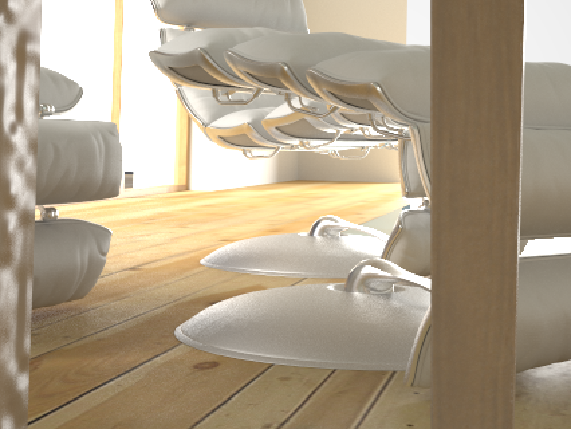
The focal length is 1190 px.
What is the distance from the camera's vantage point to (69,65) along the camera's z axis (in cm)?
472

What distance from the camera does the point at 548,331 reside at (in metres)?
1.36

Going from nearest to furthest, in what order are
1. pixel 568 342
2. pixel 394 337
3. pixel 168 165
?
pixel 568 342
pixel 394 337
pixel 168 165

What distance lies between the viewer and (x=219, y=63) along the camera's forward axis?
1.58 metres

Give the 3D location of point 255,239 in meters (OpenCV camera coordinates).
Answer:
(-0.07, 0.05, 2.68)

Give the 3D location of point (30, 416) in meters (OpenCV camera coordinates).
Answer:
(-0.25, 0.20, 1.21)

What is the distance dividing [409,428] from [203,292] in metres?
1.02

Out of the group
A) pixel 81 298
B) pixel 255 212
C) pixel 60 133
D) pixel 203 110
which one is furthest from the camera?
pixel 255 212

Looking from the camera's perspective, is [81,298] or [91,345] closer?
[91,345]

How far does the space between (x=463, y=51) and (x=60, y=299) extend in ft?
4.85

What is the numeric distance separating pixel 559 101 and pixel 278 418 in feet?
2.04

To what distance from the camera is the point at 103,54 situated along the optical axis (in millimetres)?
5068

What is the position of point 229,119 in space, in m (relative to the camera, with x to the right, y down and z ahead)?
(-0.12, -0.20, 2.51)

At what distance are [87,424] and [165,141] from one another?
4.79 metres

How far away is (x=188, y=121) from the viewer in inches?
244

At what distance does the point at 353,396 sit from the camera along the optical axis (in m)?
1.33

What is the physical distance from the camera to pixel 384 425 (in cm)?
119

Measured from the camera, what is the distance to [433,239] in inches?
17.2

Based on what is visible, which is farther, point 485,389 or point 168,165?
point 168,165

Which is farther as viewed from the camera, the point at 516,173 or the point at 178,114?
the point at 178,114

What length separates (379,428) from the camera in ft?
3.88

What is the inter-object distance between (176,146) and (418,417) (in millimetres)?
4944

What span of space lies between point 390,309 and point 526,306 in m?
0.30
